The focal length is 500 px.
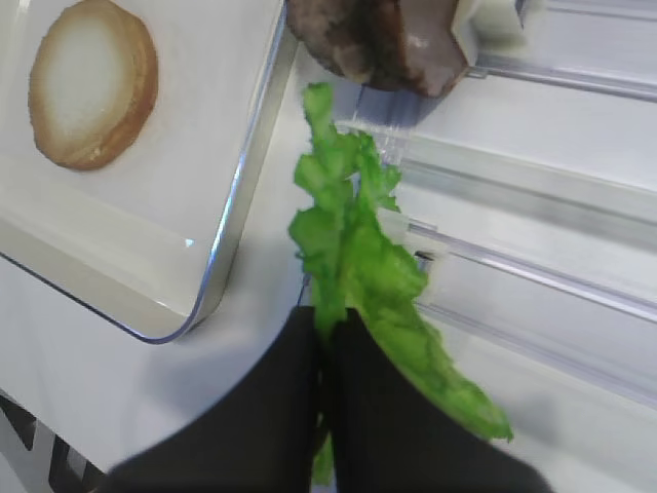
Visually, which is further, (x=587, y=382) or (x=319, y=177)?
(x=587, y=382)

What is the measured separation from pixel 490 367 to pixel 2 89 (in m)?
0.360

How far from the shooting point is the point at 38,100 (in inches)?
11.91

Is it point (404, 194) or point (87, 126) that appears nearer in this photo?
point (404, 194)

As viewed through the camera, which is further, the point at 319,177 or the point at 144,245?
the point at 144,245

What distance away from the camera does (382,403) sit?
7.7 cm

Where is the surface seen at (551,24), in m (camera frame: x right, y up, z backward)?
(0.084, 0.079, -0.192)

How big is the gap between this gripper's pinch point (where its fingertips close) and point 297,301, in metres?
0.116

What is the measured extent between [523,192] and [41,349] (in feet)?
0.979

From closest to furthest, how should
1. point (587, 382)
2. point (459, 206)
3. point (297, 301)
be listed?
point (587, 382) → point (459, 206) → point (297, 301)

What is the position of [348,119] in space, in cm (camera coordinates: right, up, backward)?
(0.8, 5.1, -23.0)

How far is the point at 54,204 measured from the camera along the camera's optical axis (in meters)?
0.317

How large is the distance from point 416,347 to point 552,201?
0.095 m

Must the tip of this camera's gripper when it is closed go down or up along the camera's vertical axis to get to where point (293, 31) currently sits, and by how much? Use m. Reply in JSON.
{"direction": "up", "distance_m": 0.088}

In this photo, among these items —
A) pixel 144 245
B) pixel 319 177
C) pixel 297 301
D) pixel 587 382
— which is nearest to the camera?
pixel 319 177

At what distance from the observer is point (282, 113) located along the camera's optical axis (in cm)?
24.7

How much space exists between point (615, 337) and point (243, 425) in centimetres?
15.6

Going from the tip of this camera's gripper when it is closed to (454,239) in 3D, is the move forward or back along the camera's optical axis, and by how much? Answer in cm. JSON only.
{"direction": "forward", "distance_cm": 8.2}

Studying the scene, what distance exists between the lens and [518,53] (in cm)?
19.4

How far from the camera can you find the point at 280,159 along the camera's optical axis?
246 millimetres

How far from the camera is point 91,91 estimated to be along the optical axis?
0.922ft

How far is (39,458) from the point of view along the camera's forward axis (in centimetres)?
47.1

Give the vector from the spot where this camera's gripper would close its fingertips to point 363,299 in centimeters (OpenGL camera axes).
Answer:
(0.9, 0.8, -0.6)

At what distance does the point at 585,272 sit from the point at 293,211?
0.418 ft

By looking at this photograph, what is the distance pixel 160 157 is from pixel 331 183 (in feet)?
0.607

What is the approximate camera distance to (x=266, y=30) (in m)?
0.249

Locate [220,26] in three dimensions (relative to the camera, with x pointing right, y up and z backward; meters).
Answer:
(-0.058, 0.107, -0.263)
